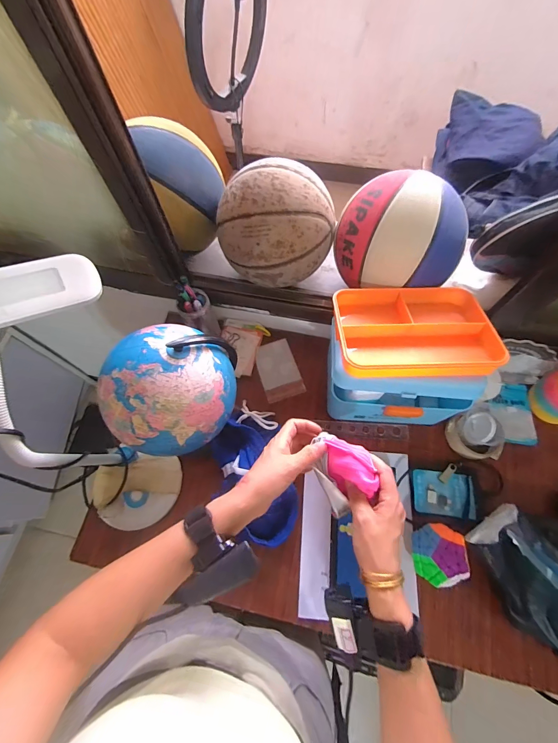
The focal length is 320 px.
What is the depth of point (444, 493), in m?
0.533
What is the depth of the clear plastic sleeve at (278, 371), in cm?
65.7
